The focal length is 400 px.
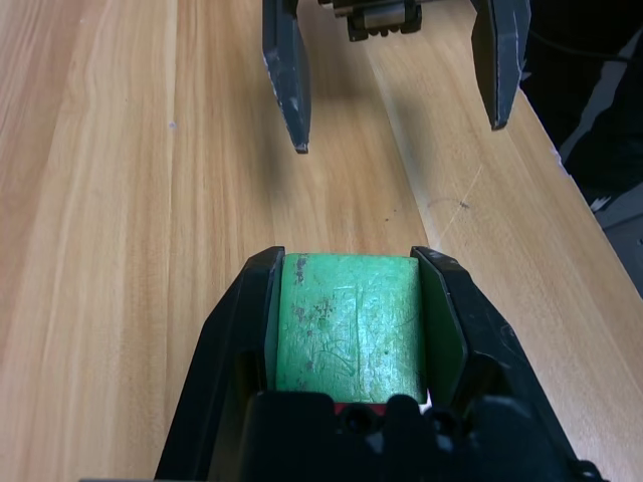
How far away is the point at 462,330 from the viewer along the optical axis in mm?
84

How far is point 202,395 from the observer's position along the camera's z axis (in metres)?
0.071

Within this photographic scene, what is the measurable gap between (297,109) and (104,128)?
0.181 meters

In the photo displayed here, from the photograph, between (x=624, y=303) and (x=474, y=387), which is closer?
(x=474, y=387)

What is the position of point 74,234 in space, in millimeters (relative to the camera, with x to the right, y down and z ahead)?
(-142, -5, 225)

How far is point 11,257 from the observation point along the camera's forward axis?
0.220 metres

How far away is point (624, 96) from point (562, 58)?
0.141 metres

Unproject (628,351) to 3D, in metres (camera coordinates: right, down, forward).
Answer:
(0.138, 0.049, 0.177)

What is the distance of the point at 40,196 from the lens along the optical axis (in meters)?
0.241

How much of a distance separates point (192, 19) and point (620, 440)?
38.7 cm

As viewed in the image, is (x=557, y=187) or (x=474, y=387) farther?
(x=557, y=187)

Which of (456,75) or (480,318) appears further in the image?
(456,75)

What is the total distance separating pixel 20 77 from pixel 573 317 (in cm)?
40.2

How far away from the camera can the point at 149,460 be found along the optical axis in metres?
0.166

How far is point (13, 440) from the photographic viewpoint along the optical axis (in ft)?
0.569

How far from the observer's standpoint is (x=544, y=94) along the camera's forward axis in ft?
2.825

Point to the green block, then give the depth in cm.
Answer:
(351, 326), 10.2 cm

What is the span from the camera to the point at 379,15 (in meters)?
0.188
